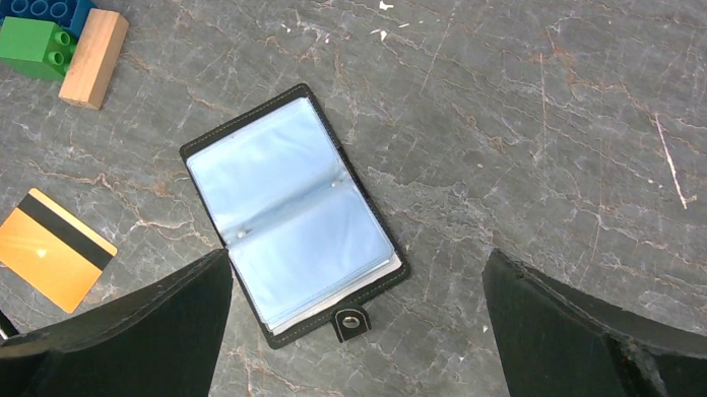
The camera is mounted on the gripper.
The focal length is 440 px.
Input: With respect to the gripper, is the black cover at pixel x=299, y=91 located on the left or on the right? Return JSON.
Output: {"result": "left"}
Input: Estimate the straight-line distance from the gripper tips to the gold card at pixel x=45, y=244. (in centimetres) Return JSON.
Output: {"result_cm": 27.6}
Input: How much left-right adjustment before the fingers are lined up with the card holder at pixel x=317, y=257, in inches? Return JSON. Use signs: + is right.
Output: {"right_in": -1.1}
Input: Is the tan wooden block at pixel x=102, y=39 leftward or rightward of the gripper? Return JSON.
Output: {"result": "left"}
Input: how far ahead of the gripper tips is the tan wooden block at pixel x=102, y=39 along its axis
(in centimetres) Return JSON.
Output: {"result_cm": 22.3}
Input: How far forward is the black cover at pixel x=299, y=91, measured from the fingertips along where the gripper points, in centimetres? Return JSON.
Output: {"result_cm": 18.5}
